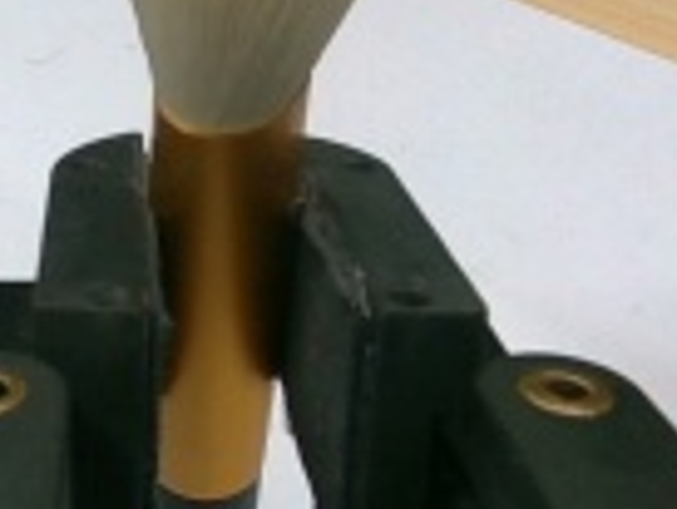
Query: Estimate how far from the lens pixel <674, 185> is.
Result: Maybe 36.7 centimeters.
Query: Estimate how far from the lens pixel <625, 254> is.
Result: Maybe 34.1 centimeters.
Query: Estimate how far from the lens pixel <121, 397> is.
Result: Maybe 7.3 centimeters.
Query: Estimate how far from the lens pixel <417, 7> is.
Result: Maybe 44.8 centimeters.
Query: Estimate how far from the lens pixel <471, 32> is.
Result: Maybe 43.6 centimeters.
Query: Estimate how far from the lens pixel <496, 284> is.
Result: Maybe 32.8 centimeters.
